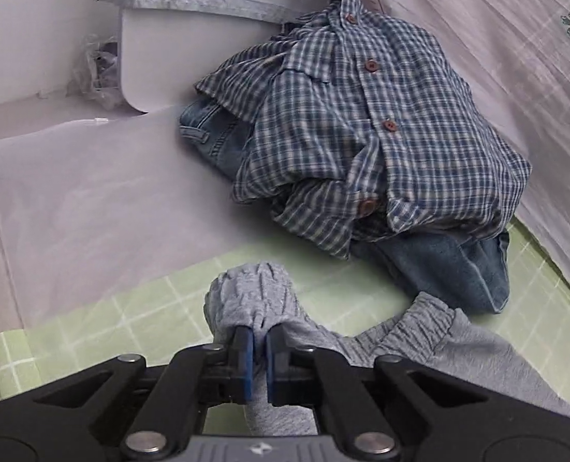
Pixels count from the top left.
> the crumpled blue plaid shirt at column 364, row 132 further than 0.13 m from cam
yes
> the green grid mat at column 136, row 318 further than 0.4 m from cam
no
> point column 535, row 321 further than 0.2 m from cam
yes
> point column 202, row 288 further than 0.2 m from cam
yes
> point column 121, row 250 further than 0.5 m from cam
no
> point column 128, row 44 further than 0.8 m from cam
no
